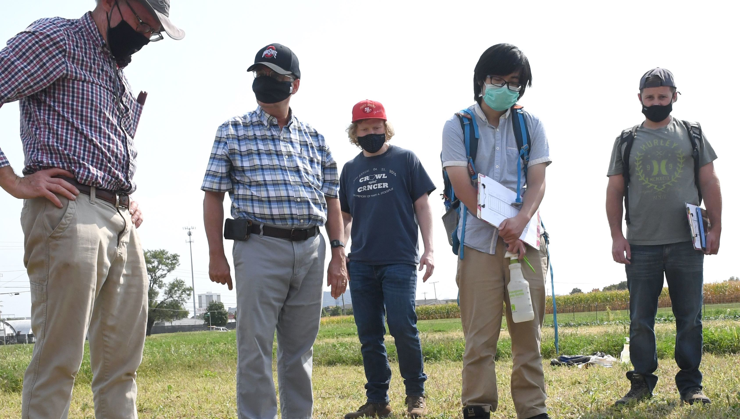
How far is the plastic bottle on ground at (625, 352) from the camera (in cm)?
713.7
